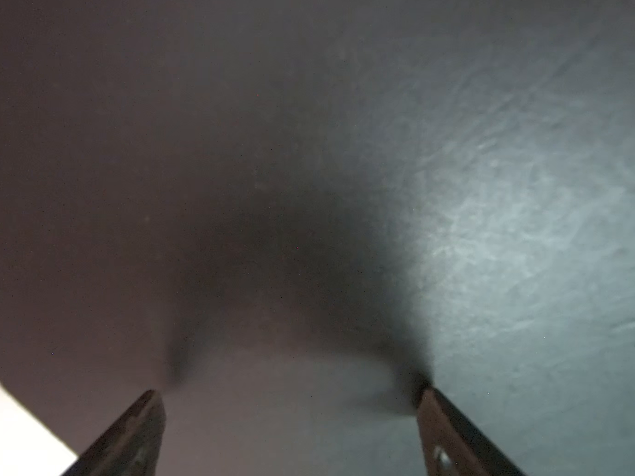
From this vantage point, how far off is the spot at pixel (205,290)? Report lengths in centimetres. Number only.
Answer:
8.5
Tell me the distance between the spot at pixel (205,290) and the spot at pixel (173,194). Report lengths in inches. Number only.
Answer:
1.1
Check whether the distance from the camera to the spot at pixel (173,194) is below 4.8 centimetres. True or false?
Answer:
false
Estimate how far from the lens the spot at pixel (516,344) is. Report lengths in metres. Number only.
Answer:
0.095
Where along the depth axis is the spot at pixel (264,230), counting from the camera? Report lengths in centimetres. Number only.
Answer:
7.9
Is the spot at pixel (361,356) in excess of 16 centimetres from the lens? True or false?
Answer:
false
